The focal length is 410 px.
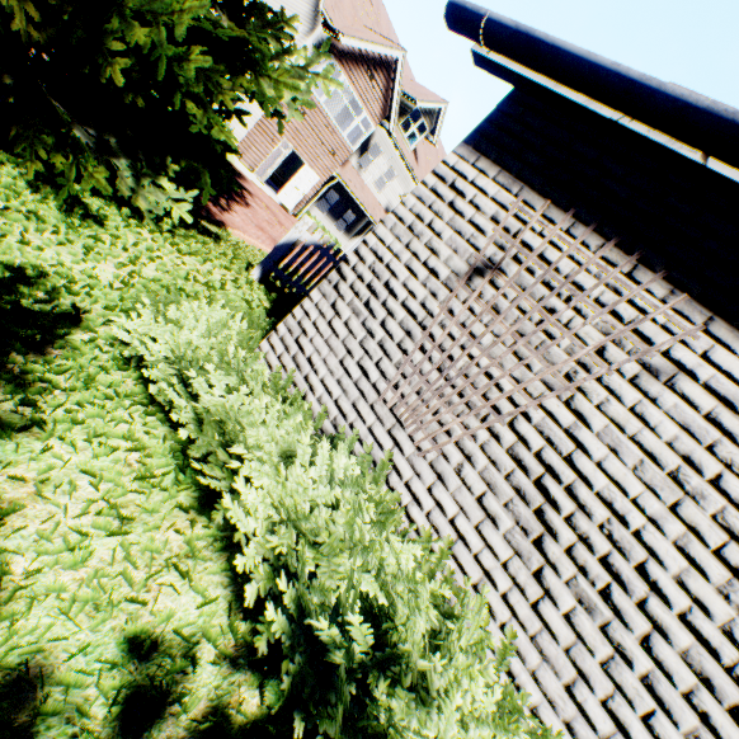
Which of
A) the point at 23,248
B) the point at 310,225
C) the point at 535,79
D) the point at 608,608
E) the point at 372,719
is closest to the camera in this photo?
the point at 372,719

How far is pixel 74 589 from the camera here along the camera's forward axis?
2.06 metres

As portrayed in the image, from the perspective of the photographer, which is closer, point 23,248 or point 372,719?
point 372,719

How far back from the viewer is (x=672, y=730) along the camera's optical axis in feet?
6.35

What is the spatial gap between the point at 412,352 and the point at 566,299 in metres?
1.12

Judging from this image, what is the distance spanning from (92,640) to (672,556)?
9.28ft

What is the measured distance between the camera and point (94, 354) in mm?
3384

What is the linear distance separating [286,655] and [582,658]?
5.19ft

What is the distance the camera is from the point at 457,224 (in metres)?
3.26

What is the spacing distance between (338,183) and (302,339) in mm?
22881

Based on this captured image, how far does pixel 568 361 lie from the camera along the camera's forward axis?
2.58 meters

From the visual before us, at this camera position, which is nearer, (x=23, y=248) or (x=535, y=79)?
(x=535, y=79)

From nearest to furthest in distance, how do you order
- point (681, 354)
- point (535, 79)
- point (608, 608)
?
point (608, 608)
point (681, 354)
point (535, 79)

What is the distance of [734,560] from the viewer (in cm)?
200

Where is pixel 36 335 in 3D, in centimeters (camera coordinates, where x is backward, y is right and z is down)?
(-315, -258, -26)

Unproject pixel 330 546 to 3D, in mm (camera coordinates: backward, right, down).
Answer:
(-2172, -210, 955)

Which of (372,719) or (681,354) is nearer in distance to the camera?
(372,719)

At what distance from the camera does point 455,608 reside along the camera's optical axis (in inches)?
91.2

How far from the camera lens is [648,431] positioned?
7.57 feet

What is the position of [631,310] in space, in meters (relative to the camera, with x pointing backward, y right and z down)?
(-2.51, 1.62, -0.36)

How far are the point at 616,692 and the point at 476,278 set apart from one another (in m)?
2.59

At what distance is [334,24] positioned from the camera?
18.0 m

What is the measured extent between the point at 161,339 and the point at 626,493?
3478mm
